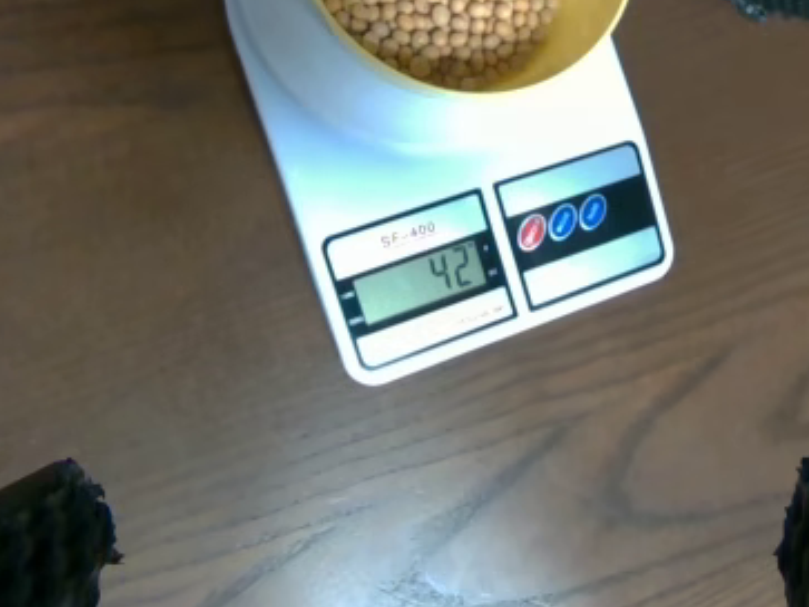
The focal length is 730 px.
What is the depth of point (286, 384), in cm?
29.3
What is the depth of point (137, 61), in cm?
28.8
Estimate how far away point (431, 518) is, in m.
0.302
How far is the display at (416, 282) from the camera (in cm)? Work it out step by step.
True size ≈ 5.0 cm
Endpoints: (362, 301), (480, 261)
Size in the image = sqrt((480 - 362)^2 + (301 - 261)^2) = 125 px
Distance from the camera = focal length * true size / size in the image = 730 * 5.0 / 125 = 29.2 cm
